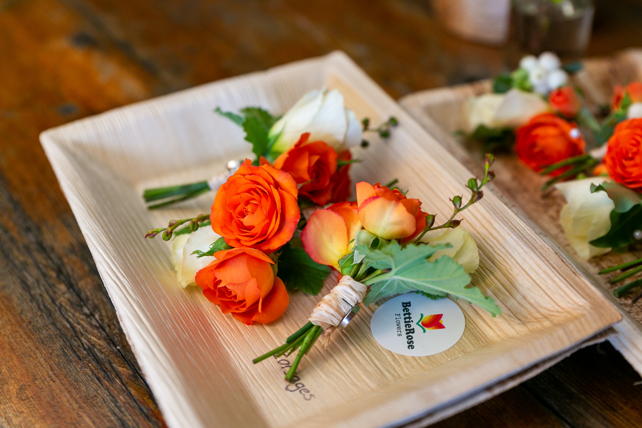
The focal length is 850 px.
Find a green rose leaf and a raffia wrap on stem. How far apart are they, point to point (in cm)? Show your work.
Green rose leaf: pixel (420, 275), depth: about 34.1 cm
Raffia wrap on stem: pixel (337, 304), depth: about 34.5 cm
Offset across the image: about 3.6 cm
Depth offset = 34.5 - 34.1 = 0.4 cm
Total distance = sqrt(offset across the image^2 + depth offset^2) = sqrt(3.6^2 + 0.4^2) = 3.6 cm
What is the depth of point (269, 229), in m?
0.349
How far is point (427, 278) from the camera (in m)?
0.341
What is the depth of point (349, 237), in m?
0.355
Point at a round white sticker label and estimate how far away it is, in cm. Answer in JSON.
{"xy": [417, 324], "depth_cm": 36.3}
